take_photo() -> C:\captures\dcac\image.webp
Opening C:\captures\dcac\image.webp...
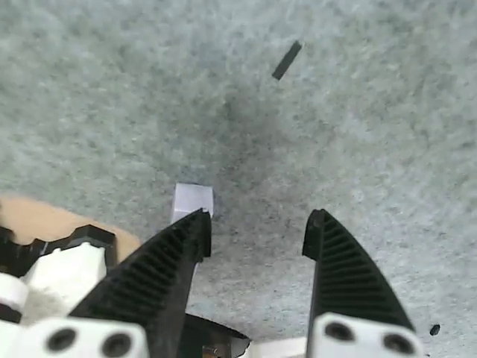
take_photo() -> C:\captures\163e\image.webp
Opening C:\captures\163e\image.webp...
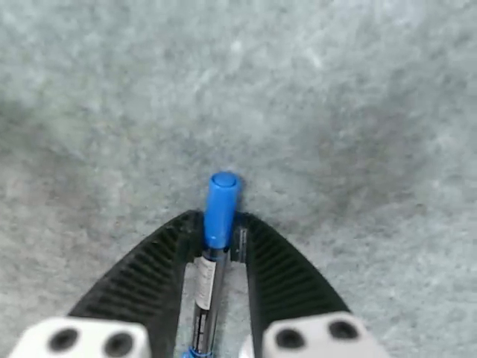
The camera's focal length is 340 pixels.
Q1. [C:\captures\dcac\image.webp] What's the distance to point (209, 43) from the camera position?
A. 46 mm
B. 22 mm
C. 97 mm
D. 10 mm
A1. C. 97 mm

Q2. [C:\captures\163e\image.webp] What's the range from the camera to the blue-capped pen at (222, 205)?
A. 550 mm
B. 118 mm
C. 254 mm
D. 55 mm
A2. B. 118 mm

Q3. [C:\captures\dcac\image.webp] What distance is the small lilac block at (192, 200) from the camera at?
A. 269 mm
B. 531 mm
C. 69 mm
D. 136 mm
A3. D. 136 mm

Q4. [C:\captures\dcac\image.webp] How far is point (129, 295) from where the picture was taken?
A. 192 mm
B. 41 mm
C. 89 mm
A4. C. 89 mm

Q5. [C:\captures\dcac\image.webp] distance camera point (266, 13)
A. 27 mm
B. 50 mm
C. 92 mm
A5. C. 92 mm

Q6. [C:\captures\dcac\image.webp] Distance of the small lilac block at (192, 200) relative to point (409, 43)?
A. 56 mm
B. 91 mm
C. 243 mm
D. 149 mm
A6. B. 91 mm

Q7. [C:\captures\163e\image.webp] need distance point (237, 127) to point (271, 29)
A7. 30 mm.

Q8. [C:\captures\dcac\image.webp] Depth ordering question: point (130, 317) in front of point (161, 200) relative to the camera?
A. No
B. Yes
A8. B. Yes

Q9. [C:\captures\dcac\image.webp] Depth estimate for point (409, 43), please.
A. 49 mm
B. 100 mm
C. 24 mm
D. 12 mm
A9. B. 100 mm

